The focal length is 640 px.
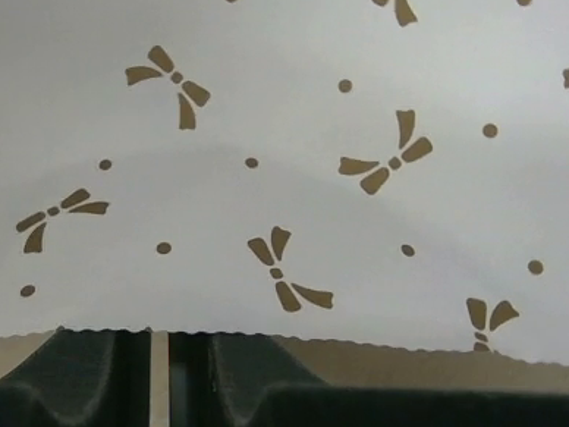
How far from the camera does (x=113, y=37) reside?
4.93 inches

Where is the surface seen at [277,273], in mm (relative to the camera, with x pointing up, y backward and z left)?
(-11, -122, 2)

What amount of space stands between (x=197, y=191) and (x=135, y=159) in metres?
0.015

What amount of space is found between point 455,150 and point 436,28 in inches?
0.97

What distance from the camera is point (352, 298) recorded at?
0.405 feet

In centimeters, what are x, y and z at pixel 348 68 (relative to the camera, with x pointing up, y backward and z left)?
(2.9, -13.2, -1.2)

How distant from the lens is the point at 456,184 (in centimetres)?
13.2

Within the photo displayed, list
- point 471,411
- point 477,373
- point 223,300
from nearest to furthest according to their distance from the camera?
point 471,411, point 223,300, point 477,373

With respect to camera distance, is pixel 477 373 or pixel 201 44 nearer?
pixel 201 44

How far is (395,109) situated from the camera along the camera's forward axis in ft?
0.435

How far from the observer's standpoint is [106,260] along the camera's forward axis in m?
0.120

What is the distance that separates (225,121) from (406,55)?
3.9 centimetres

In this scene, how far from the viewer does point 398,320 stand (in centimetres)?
12.4

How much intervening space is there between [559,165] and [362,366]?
88 mm

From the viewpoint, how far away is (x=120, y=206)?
124mm

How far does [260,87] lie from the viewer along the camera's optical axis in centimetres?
13.0

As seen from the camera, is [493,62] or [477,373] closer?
[493,62]

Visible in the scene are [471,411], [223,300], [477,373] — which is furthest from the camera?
[477,373]

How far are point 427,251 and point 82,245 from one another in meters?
0.067

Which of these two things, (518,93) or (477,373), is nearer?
(518,93)

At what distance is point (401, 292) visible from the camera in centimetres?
12.5

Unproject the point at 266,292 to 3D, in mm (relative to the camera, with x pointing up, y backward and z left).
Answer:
(-15, -121, 4)

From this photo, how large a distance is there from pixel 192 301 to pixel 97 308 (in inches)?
0.74
